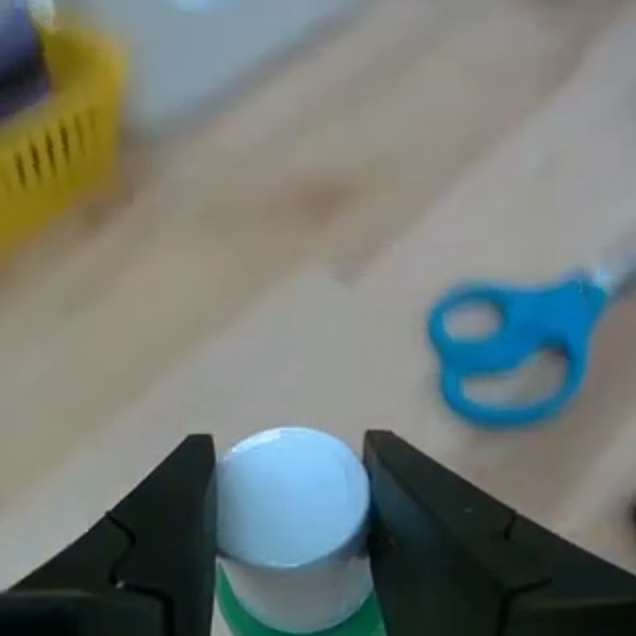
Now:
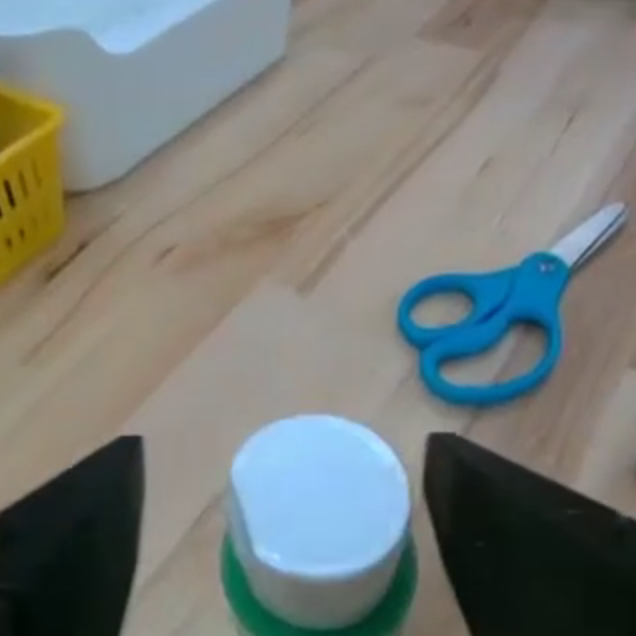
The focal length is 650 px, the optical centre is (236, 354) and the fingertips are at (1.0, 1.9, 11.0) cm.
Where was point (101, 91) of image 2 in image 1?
[162, 33]
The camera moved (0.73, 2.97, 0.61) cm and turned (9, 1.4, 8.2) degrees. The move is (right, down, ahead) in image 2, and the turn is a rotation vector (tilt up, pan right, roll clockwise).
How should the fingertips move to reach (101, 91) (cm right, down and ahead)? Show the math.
Same point in image 1: (162, 33)
Lens distortion: small
Without the rotation = (162, 33) rotated by (-9, -1.4, -8.2) degrees = (115, 164)
Disparity in y = 164 − 91 = 73 px
Pixels from centre = 164 − 354 = -190 px
Depth = (focal length × move down − pixels from centre × move ahead) / disparity = (650 × 2.97 − (-190) × 0.61) / 73 = (1930.5 − (-115.9)) / 73 = 2046.4 / 73 = 28.0 cm
Right of the camera = (x − centre x) × depth / focal length = (101 − 236) × 28.0 / 650 = -5.8 cm
Down from the camera = (y − centre y) × depth / focal length = (91 − 354) × 28.0 / 650 = -11.3 cm
From the fingertips = (right, down, depth) − fingertips = (-5.8, -11.3, 28.0) − (1.0, 1.9, 11.0) = (-6.8, -13.2, 17.0) cm
If I closed now, would that point be between the fingertips? no
